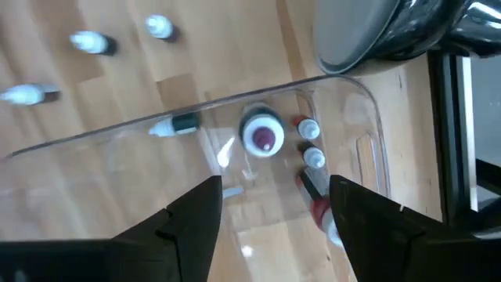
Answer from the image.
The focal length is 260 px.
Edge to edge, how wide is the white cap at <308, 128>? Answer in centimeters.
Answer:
Roughly 1.9 cm
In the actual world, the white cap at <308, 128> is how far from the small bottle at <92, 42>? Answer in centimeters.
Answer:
Roughly 19.8 cm
